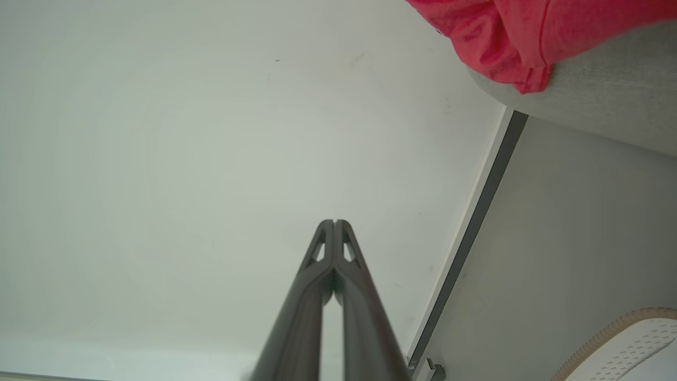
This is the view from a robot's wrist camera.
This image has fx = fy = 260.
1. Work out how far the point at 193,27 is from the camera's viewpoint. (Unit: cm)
Looks like 48.2 centimeters.
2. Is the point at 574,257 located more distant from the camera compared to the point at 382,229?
no
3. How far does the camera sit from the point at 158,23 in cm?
Depth: 47.3 centimeters.
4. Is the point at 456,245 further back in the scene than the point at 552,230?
yes
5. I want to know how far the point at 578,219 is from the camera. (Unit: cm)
About 47.5 centimeters from the camera.
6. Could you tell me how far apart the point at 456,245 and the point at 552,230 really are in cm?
roughly 26.8 centimeters
